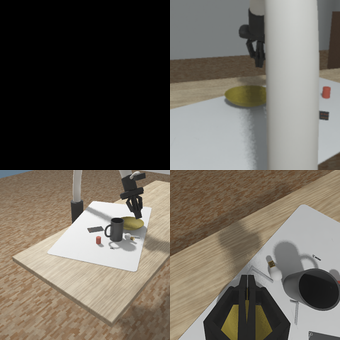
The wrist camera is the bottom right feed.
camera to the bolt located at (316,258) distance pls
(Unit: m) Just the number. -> 0.278
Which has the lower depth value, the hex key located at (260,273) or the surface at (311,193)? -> hex key located at (260,273)
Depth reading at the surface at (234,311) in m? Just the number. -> 0.249
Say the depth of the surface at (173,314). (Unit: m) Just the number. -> 0.257
